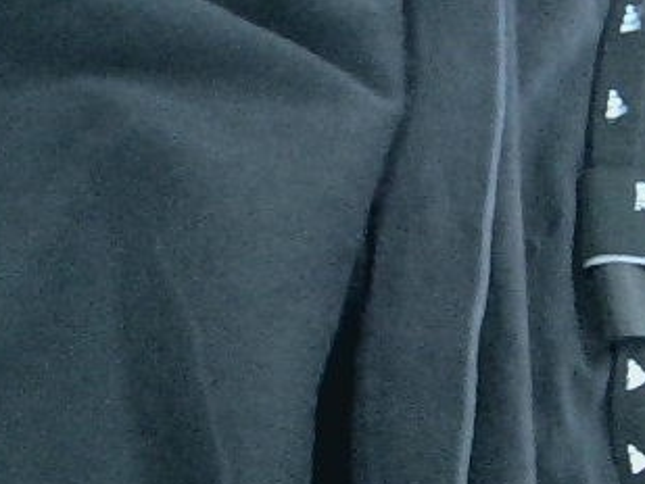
In this image, the depth of pixel (247,117) is roughly 17.3 cm.
The nearer to the camera, of pixel (497,151) and pixel (566,40), is pixel (497,151).
From the lens, pixel (55,228) is about 16.8 cm away.
